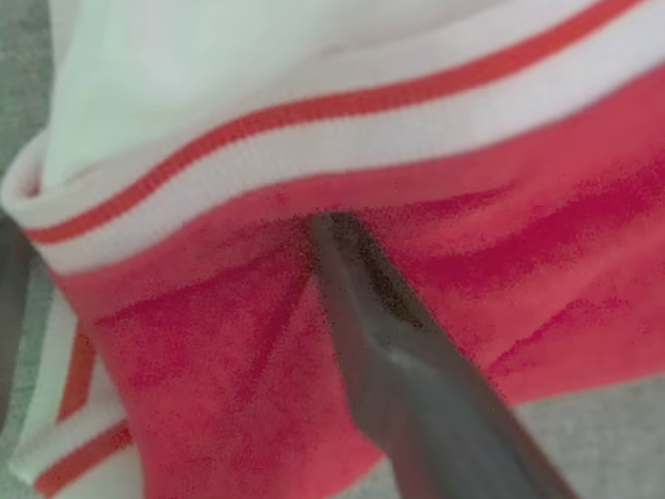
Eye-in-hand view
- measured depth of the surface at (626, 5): 11 cm
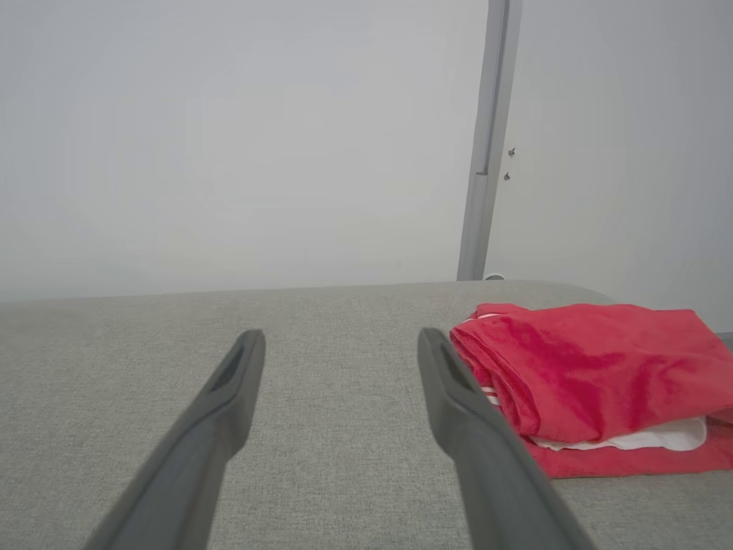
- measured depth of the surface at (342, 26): 50 cm
